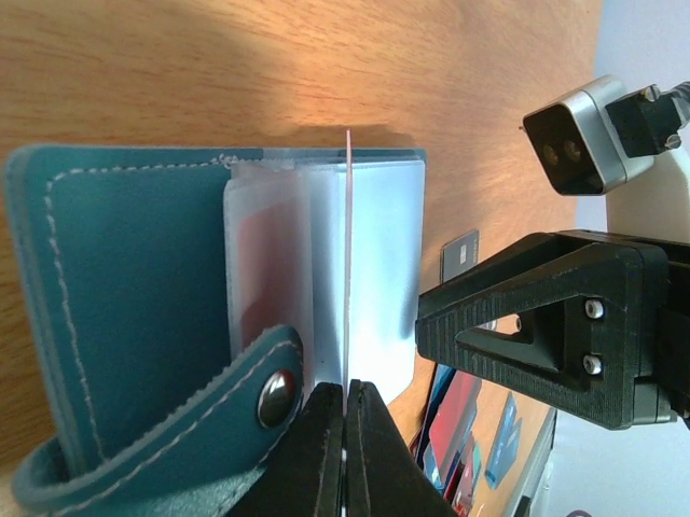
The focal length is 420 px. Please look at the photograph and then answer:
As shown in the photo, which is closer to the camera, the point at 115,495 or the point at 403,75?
the point at 115,495

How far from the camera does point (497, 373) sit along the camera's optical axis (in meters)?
0.17

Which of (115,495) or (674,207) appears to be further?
(674,207)

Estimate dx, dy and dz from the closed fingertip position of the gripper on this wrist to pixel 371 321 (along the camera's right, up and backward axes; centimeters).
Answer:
(1.0, 1.0, -5.5)

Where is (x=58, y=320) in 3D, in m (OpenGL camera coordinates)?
(-0.044, -0.010, -0.065)

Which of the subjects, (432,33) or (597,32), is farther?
(597,32)

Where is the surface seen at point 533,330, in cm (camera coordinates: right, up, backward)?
(8.6, -3.4, -18.9)

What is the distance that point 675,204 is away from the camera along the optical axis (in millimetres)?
163

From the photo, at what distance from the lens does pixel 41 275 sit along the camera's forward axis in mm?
61

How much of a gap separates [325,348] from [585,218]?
24.91 inches

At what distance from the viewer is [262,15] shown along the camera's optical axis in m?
0.11

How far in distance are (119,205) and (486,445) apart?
0.39 metres

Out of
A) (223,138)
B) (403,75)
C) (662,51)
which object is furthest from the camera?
(662,51)

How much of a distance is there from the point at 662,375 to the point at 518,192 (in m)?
0.21

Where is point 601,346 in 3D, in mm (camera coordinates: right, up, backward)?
(95, -33, -153)

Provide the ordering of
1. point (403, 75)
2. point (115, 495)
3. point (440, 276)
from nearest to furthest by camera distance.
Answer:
point (115, 495), point (403, 75), point (440, 276)

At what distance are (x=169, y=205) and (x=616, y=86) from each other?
0.538 ft

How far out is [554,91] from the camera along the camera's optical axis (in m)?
0.40

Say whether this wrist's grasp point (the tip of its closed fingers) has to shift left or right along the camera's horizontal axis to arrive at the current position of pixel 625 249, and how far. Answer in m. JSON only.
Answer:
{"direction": "right", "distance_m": 0.098}

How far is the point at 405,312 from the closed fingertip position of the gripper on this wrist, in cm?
8.1

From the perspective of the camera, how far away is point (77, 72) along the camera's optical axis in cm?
7.8

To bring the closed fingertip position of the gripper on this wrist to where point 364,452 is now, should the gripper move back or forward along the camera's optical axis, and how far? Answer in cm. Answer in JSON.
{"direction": "back", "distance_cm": 3.1}

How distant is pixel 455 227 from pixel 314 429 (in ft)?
0.62

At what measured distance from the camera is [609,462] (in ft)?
2.33

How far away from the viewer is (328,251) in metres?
0.12

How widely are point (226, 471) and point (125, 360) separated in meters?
0.03

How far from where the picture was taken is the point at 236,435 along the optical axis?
0.254 ft
